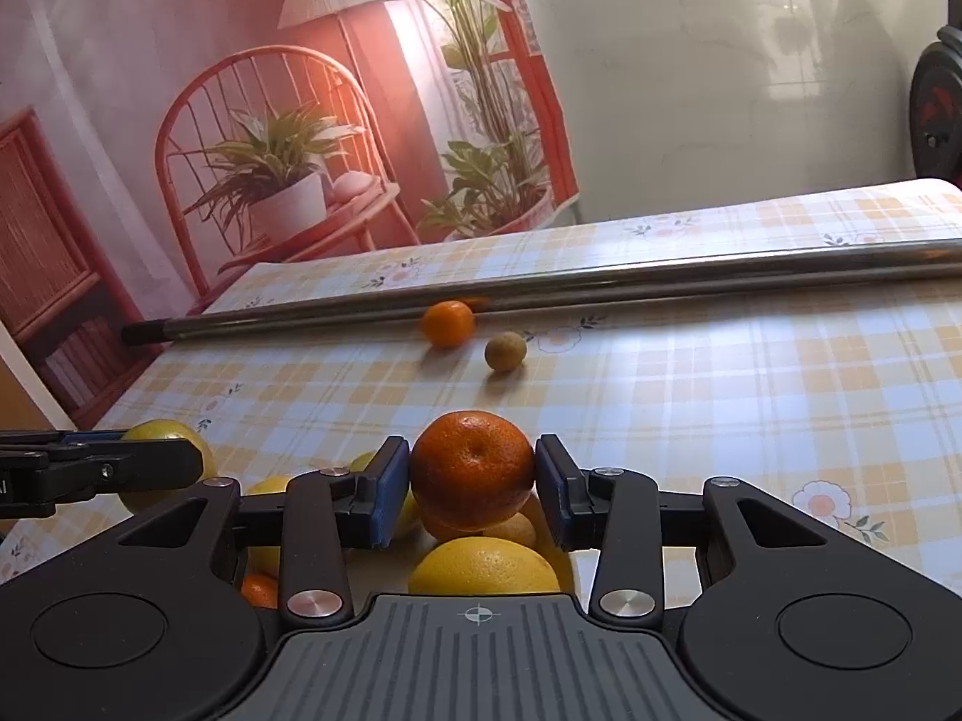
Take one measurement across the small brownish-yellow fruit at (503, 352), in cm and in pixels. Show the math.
Actual span ≈ 3.0 cm
Edges: (487, 363), (524, 339)
Span in pixels = √((524 - 487)² + (363 - 339)²) = 44 px
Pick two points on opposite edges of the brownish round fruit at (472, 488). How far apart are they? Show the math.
Actual span ≈ 3.3 cm
Edges: (472, 410), (472, 531)
Span in pixels = 531 - 410 = 121 px
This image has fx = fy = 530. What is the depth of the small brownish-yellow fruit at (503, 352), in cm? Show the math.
Depth = focal length · actual span / span in pixels = 530 · 3.0 / 44 = 36.1 cm
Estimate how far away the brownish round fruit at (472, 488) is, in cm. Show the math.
Depth = focal length · actual span / span in pixels = 530 · 3.3 / 121 = 14.5 cm
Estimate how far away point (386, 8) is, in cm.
87.0
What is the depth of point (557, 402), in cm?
32.6
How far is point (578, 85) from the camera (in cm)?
128.8
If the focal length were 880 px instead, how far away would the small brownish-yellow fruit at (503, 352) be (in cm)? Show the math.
Depth = focal length · actual span / span in pixels = 880 · 3.0 / 44 = 60.0 cm
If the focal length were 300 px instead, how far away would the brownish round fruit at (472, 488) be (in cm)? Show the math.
Depth = focal length · actual span / span in pixels = 300 · 3.3 / 121 = 8.2 cm
